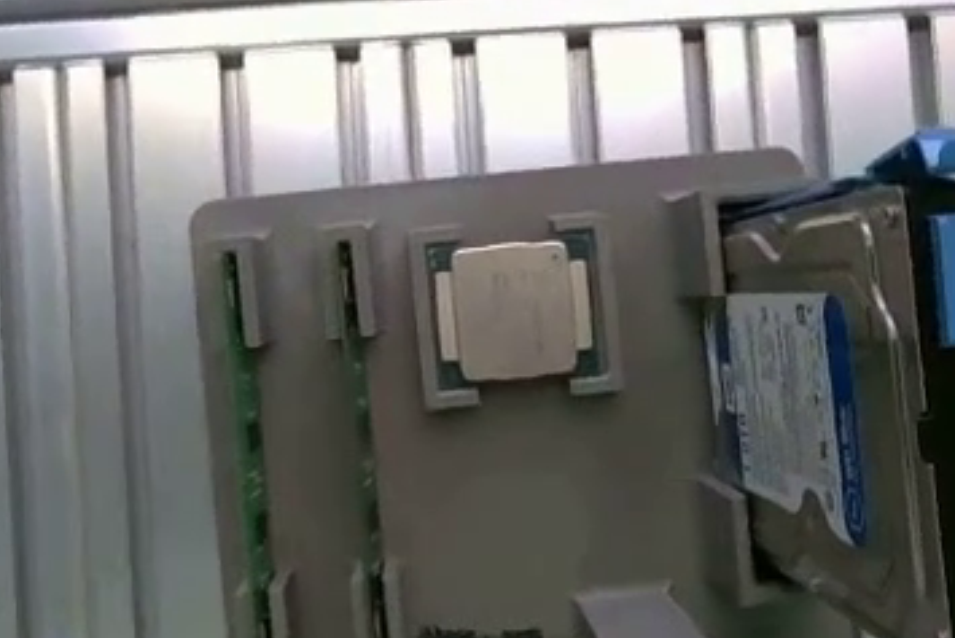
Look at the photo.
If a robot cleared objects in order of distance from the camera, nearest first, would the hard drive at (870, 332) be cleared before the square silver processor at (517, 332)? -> yes
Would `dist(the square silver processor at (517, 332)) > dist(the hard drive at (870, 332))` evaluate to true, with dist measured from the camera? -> yes
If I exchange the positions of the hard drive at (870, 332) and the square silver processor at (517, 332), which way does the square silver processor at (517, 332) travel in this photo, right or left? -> right
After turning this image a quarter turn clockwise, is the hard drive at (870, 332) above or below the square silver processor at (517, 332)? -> below
